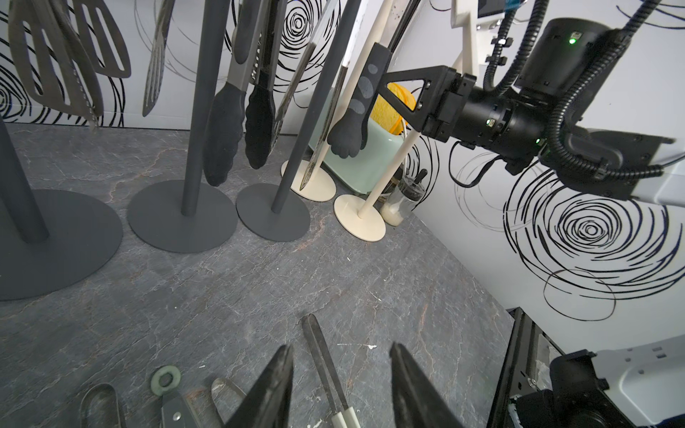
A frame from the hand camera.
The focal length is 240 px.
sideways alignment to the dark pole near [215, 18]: 4.4 in left.
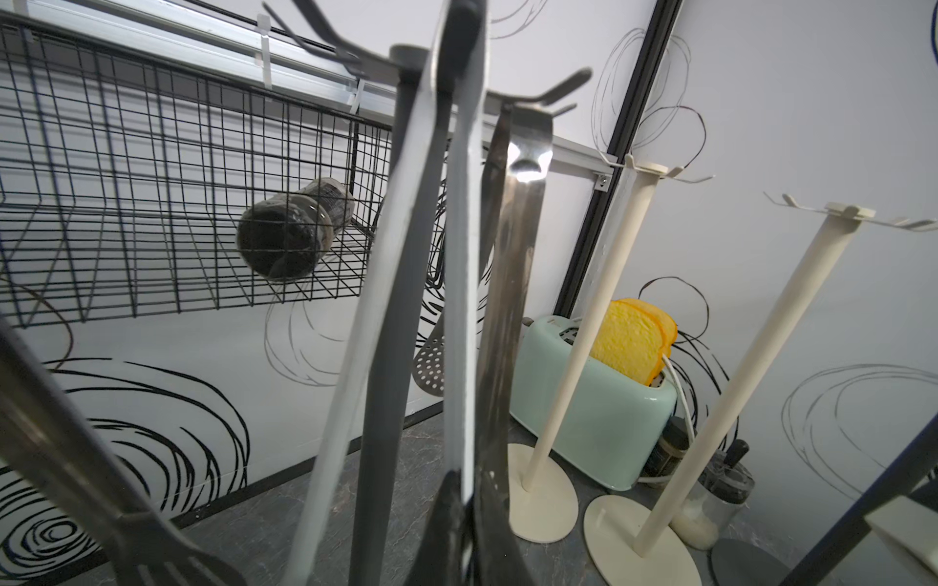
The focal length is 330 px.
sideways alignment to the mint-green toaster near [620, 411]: 8.2 in right.
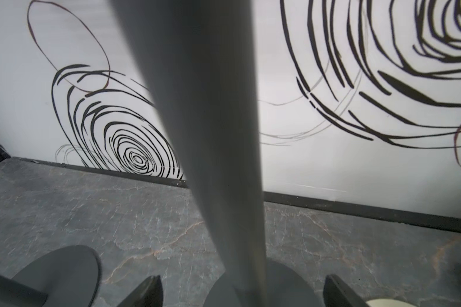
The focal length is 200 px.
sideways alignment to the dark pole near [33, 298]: 10.1 in left.
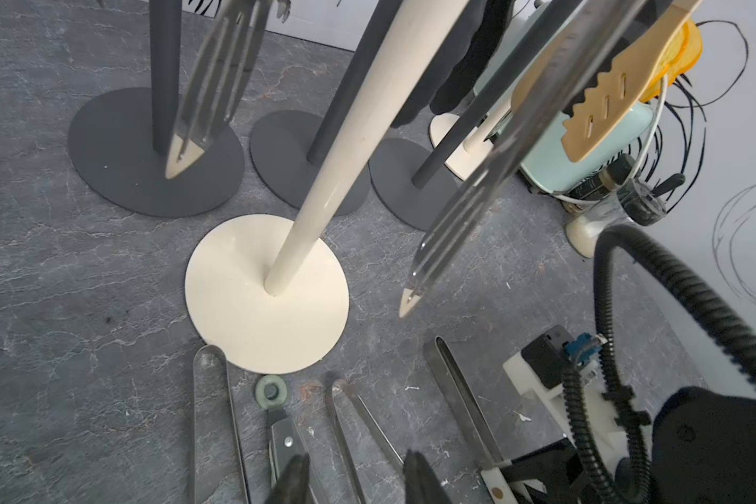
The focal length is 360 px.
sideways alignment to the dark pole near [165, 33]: 4.9 in left.
